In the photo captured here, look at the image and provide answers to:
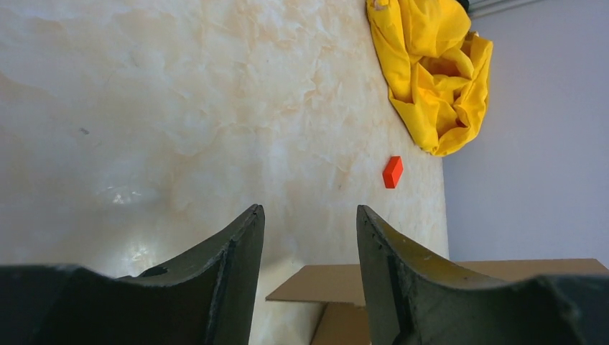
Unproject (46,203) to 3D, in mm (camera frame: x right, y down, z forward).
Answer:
(-103, 12, 119)

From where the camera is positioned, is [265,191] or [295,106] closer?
[265,191]

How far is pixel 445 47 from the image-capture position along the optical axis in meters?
0.549

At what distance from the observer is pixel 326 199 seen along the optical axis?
0.979 feet

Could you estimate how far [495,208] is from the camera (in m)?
0.812

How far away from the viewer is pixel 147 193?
0.153m

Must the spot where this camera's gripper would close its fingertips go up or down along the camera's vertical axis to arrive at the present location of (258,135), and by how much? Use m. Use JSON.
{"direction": "up", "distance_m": 0.046}

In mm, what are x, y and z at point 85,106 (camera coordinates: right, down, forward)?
(-96, -28, 131)

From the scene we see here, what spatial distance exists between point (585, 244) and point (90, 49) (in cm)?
97.4

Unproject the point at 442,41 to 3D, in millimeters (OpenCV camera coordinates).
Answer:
(235, -233, 547)

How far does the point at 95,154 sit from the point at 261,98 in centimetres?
11.7

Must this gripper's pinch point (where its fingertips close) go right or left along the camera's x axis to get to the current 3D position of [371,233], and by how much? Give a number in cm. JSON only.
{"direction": "right", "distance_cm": 2.2}

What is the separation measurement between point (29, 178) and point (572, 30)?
3.025ft

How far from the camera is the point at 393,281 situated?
80 millimetres

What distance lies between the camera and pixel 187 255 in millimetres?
86

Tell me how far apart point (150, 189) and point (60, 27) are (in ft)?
0.251

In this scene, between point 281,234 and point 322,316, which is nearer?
point 281,234

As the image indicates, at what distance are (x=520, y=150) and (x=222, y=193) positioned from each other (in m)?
0.810

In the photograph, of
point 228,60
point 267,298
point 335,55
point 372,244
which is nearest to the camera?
point 372,244

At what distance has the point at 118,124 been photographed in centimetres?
14.2

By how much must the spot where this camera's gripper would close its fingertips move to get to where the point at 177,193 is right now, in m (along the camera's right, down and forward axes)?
(-0.071, -0.008, 0.017)

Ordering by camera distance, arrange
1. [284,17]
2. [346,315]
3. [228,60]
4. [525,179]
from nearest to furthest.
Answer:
[228,60] → [284,17] → [346,315] → [525,179]

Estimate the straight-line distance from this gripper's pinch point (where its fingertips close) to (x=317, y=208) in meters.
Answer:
0.136

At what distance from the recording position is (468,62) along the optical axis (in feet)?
1.762

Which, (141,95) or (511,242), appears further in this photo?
(511,242)

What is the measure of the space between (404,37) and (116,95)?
0.459 metres

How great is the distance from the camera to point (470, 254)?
2.860 feet
